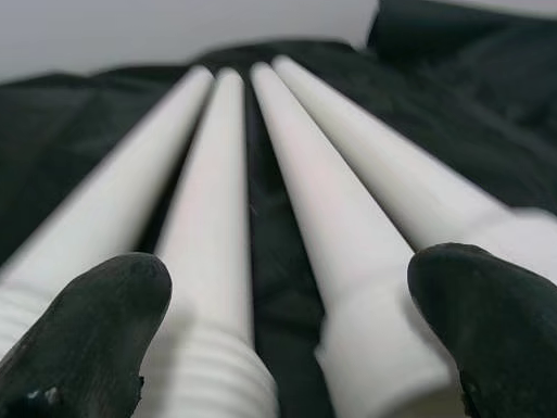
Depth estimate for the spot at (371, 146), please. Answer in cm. about 21.2 cm
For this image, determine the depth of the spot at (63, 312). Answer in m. about 0.067 m
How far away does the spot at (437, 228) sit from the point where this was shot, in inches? about 5.8 in
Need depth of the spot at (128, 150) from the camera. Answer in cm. about 22.2 cm
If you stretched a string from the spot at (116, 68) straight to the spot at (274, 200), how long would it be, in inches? about 14.7 in
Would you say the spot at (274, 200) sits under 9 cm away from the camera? nope
